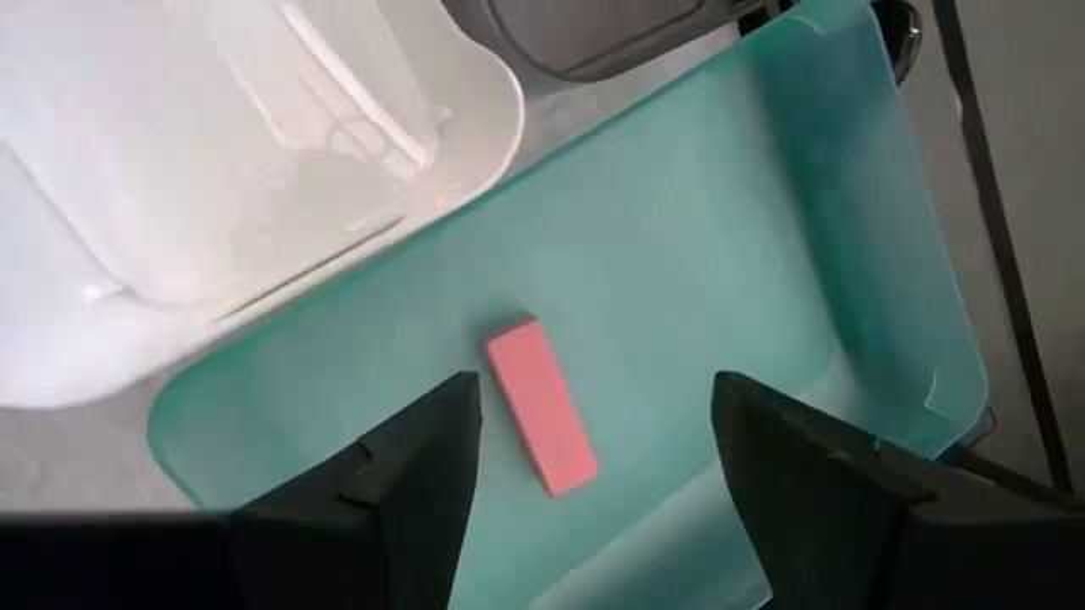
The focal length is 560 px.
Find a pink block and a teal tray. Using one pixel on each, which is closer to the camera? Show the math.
Pink block: pixel (541, 407), depth ≈ 22.7 cm
Teal tray: pixel (745, 238), depth ≈ 25.7 cm
Depths: 22.7 < 25.7
Closer: pink block
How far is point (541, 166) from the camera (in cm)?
22.1
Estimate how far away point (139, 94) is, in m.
0.18
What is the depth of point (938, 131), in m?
1.25
